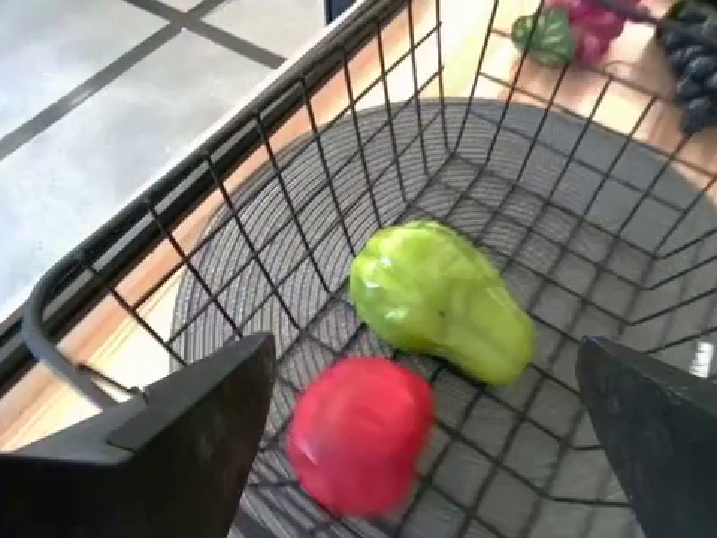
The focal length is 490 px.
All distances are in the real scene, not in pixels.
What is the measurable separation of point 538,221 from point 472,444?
153 millimetres

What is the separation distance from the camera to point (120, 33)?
6.219 feet

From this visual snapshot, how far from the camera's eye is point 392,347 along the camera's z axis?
0.271 m

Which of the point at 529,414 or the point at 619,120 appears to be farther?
the point at 619,120

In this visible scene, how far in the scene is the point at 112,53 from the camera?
183.3 cm

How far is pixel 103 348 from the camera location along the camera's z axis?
279mm

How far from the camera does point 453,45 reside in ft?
1.345

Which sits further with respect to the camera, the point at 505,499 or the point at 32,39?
the point at 32,39

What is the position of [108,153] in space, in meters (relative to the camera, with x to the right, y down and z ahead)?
(-0.772, -0.359, 1.555)

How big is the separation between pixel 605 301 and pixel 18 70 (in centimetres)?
213.9

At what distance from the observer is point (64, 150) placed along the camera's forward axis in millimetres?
1566

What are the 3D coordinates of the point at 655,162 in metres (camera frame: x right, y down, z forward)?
(0.215, -0.077, 0.334)

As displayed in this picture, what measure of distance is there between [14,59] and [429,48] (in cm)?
199.7

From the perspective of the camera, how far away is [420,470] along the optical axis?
0.779ft

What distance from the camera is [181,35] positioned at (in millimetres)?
1882

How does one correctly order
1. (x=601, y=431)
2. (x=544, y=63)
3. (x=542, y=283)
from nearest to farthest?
(x=601, y=431)
(x=542, y=283)
(x=544, y=63)

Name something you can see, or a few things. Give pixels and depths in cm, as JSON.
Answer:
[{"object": "red tomato", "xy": [359, 428], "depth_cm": 19.4}, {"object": "green pepper", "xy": [444, 304], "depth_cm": 23.0}]

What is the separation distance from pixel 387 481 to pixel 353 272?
101mm
